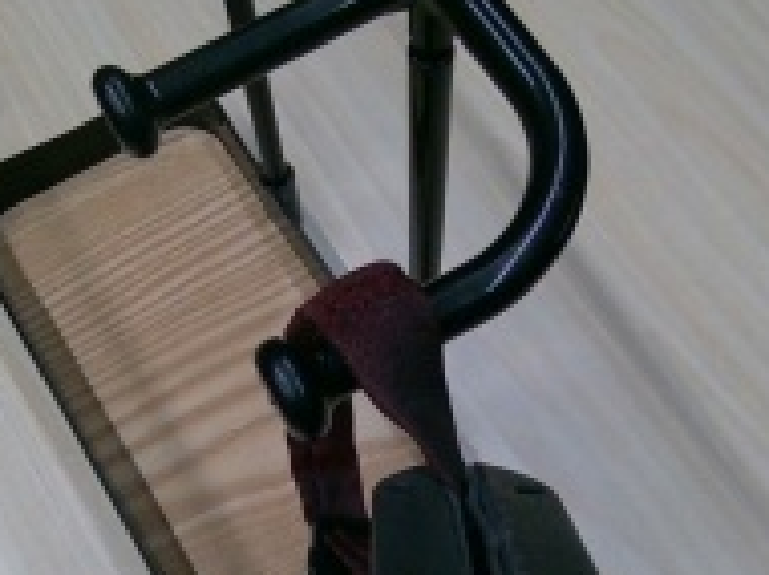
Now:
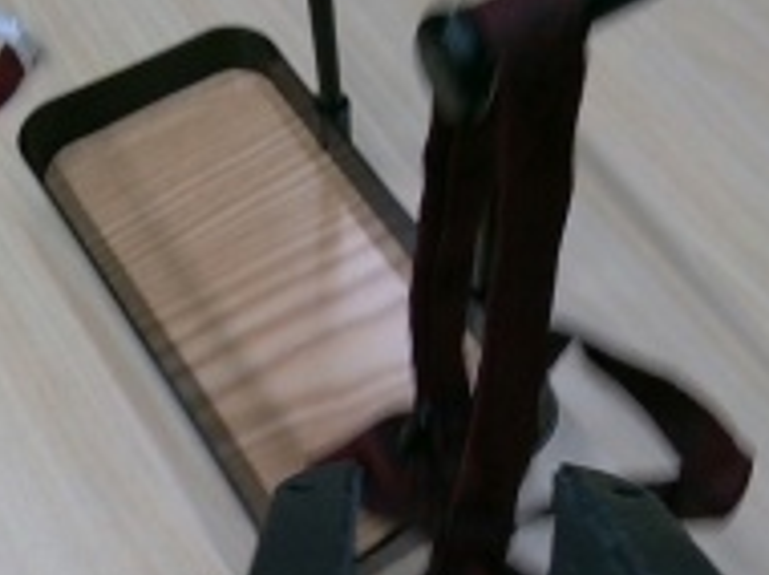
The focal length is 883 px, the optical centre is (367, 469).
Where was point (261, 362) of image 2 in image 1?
[199, 446]
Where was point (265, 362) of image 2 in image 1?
[203, 446]
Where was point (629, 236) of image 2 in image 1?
[579, 310]
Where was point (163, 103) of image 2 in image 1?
[109, 162]
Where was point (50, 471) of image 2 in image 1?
out of view
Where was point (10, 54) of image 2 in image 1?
out of view
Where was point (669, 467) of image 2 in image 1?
hidden
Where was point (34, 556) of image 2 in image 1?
out of view
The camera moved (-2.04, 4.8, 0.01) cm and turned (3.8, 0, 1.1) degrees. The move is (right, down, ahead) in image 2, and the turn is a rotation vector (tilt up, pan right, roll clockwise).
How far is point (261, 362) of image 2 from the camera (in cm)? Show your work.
Same point in image 1: (199, 446)
Lens distortion: small
Corrected for the turn = (199, 446) rotated by (-3.8, 0, -1.1) degrees = (199, 508)
Parallax in y = 508 − 362 = 146 px
Pixels from centre = 508 − 469 = 39 px
Depth = (focal length × move down − pixels from centre × move ahead) / parallax = (883 × 4.8 − 39 × 0.01) / 146 = (4238.4 − 0.39) / 146 = 4238.01 / 146 = 29.0 cm
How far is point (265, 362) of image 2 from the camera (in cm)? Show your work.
Same point in image 1: (203, 446)
Lens distortion: small
Corrected for the turn = (203, 446) rotated by (-3.8, 0, -1.1) degrees = (203, 508)
Parallax in y = 508 − 362 = 146 px
Pixels from centre = 508 − 469 = 39 px
Depth = (focal length × move down − pixels from centre × move ahead) / parallax = (883 × 4.8 − 39 × 0.01) / 146 = (4238.4 − 0.39) / 146 = 4238.01 / 146 = 29.0 cm
